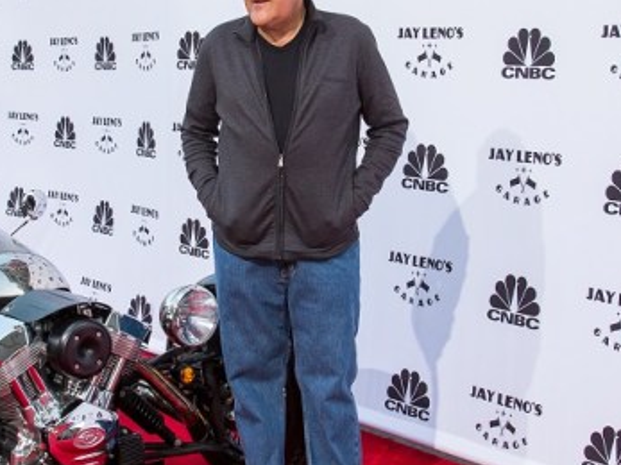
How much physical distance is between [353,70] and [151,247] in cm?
284

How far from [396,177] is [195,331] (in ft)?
4.11

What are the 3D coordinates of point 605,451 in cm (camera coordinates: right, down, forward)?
(106, 79, 438)

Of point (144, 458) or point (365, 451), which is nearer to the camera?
point (144, 458)

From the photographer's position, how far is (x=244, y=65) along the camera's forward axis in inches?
148

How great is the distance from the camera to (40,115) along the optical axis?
23.3 ft

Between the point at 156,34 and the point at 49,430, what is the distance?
3.08 metres

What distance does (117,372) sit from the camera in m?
3.71

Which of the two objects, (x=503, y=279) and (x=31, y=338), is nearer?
(x=31, y=338)

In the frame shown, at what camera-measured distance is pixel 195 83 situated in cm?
390

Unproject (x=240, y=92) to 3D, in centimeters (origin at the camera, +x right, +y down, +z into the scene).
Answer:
(-22, -45, 374)

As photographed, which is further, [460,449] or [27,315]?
[460,449]

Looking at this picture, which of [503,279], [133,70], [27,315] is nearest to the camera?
[27,315]

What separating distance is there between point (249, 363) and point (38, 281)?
831 mm

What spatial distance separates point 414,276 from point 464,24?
3.49 feet

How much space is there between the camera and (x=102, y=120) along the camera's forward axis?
6.56 meters

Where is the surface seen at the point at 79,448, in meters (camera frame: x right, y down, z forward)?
(-0.69, 0.64, 3.54)

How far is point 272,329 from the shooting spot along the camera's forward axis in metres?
3.88

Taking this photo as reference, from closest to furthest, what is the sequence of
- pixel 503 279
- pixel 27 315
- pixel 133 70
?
pixel 27 315 → pixel 503 279 → pixel 133 70

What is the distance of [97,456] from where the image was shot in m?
3.60

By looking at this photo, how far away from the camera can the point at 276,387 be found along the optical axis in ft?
13.0

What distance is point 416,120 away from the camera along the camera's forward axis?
4.88 metres

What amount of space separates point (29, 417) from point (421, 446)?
2.05 metres
